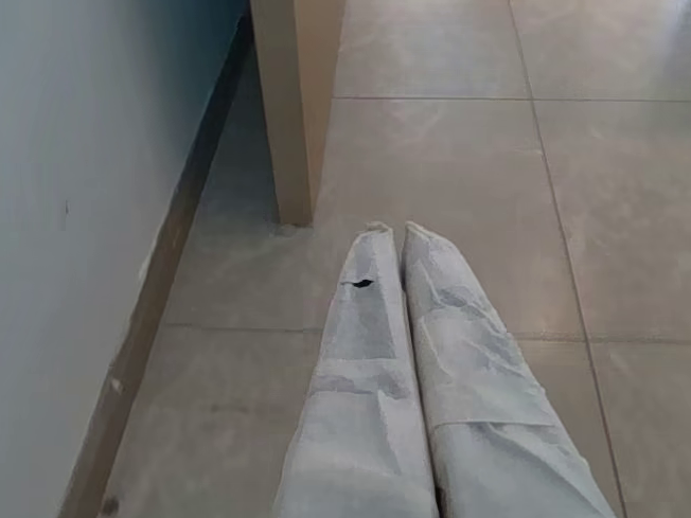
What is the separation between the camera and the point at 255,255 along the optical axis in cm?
108.4

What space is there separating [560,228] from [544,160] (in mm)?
185

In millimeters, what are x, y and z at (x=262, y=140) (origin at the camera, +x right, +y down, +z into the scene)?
(-158, -223, 1313)

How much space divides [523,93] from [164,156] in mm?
748

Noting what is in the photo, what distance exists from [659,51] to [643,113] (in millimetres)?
269

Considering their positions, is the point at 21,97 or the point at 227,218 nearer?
the point at 21,97

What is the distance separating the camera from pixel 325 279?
1039 mm

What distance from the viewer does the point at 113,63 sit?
850mm

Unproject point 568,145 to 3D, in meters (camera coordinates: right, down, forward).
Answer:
(0.408, -0.207, 1.277)

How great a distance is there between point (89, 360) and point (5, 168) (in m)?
0.265

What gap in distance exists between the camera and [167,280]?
1025 mm

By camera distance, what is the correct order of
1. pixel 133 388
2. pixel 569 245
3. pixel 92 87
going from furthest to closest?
pixel 569 245, pixel 133 388, pixel 92 87

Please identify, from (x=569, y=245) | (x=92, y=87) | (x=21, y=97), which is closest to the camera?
(x=21, y=97)

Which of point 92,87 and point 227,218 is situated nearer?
point 92,87

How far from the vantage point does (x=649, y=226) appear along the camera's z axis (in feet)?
3.647

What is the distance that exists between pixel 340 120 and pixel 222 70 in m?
0.261

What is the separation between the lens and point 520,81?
144.3 cm

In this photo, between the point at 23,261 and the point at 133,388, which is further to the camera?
the point at 133,388

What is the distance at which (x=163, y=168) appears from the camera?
103.6cm

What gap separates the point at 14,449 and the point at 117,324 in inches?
10.14

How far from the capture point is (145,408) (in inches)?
34.75

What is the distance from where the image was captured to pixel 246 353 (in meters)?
0.943

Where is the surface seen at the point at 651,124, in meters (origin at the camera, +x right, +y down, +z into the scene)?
(0.578, -0.254, 1.320)
